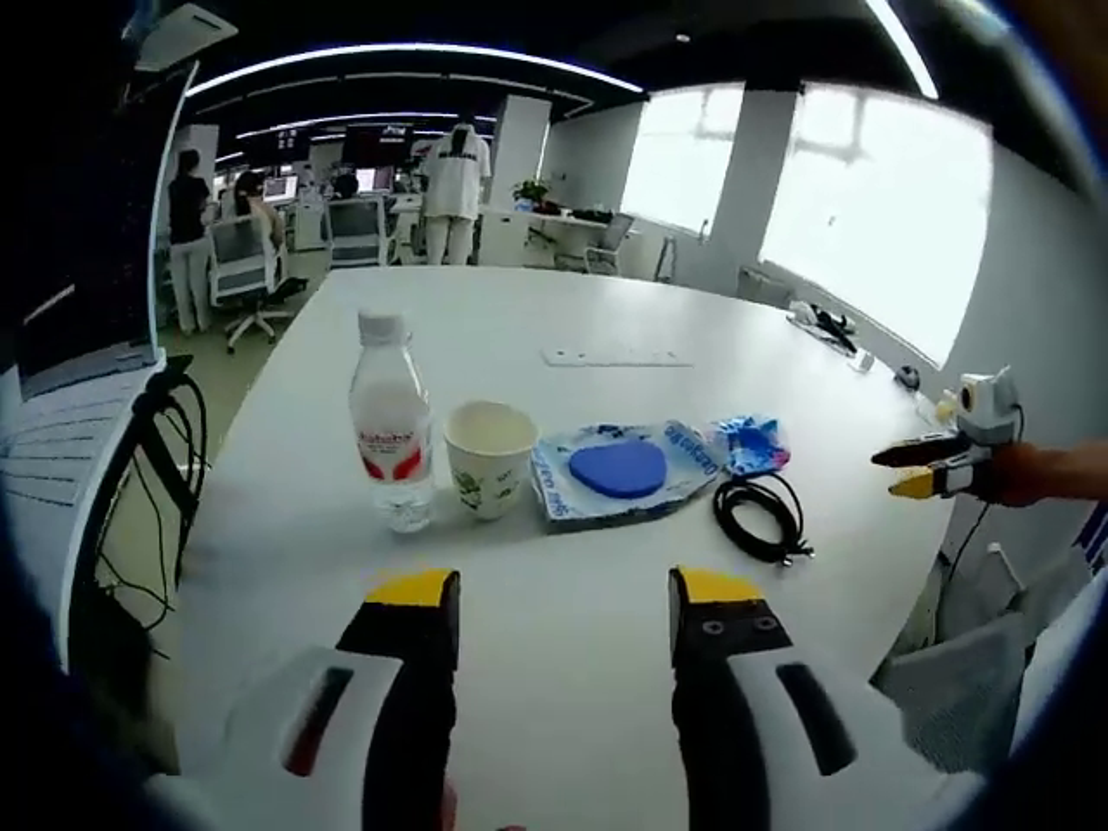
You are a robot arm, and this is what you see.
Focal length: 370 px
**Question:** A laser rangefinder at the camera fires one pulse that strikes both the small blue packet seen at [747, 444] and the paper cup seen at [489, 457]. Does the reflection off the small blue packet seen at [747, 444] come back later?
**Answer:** yes

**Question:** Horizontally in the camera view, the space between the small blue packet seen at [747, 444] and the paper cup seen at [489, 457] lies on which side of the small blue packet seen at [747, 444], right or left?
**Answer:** left

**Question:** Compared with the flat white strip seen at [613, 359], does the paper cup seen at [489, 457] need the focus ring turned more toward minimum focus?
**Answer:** yes

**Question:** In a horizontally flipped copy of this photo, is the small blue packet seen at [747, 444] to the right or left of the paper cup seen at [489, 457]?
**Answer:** left

